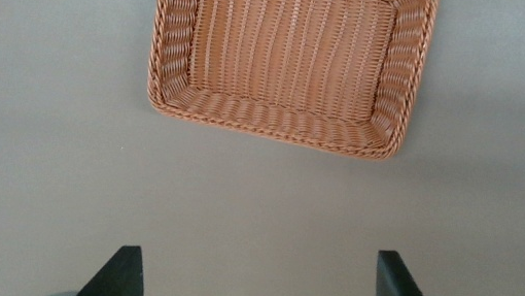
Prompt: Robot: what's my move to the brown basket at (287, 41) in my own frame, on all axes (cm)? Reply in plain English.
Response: In gripper coordinates, the offset from the fingertips to the brown basket at (287, 41) is 1.3 cm to the right, 13.8 cm up and 41.3 cm forward.

